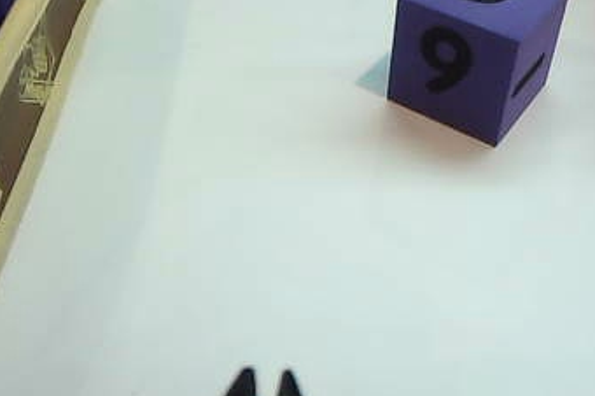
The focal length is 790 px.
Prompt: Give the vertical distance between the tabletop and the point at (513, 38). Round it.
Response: Its height is 0.05 metres.

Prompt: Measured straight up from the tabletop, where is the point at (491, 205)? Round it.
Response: Its height is 0.00 metres.

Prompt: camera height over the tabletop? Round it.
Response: The camera is at 0.20 metres.

